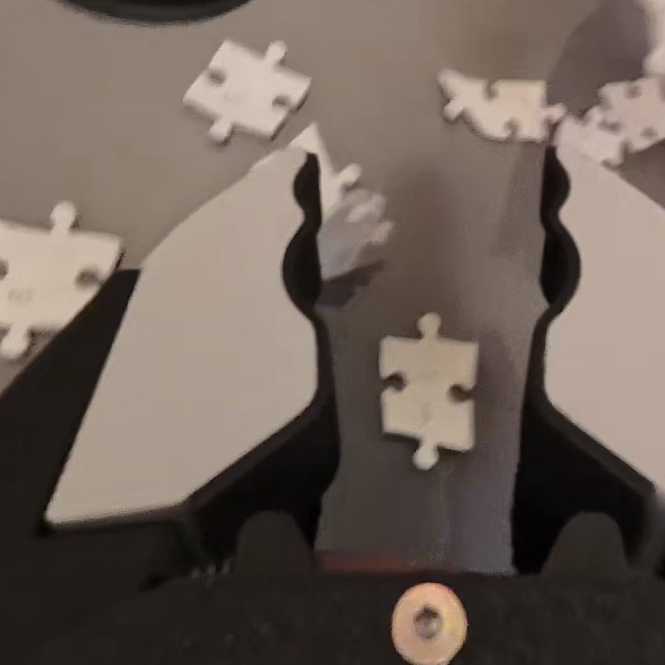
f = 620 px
Work out how far the point at [485, 415] is from the camera's viewpoint. A rough figure will do.

18 centimetres or so.

Please compute the straight-line distance between the point at [587, 437] and the point at [606, 366]. A rough figure will do.

Estimated: 1 centimetre.

What distance is the point at [18, 465] from the camera at? A rough figure will do.

Roughly 8 centimetres.

In terms of depth, which comes first from the camera: the point at [529, 330] or the point at [606, 366]?

Closer: the point at [606, 366]

The point at [547, 408] closer than the point at [289, 276]? Reply YES or NO.

YES

